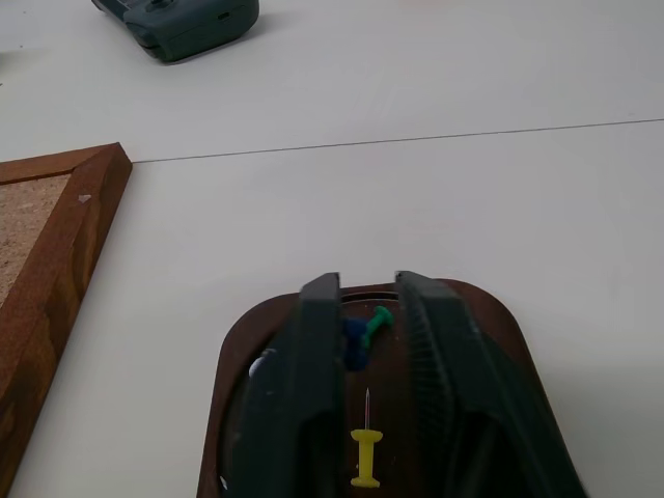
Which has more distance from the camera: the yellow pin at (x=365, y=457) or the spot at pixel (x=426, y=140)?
the spot at pixel (x=426, y=140)
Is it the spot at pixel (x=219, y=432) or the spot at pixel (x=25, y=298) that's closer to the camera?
the spot at pixel (x=219, y=432)
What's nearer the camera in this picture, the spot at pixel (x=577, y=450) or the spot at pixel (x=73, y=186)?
the spot at pixel (x=577, y=450)
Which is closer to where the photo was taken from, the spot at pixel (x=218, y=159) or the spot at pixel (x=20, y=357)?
the spot at pixel (x=20, y=357)
